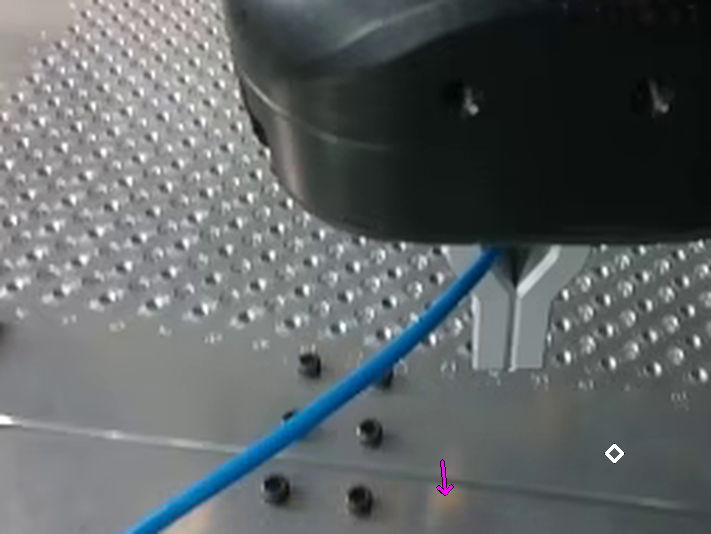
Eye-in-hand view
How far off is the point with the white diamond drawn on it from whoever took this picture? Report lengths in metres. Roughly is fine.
Roughly 0.33 meters
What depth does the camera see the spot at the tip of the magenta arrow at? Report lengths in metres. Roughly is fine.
Roughly 0.31 meters
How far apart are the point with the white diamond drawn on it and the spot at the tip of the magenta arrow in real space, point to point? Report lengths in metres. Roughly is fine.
Roughly 0.07 meters
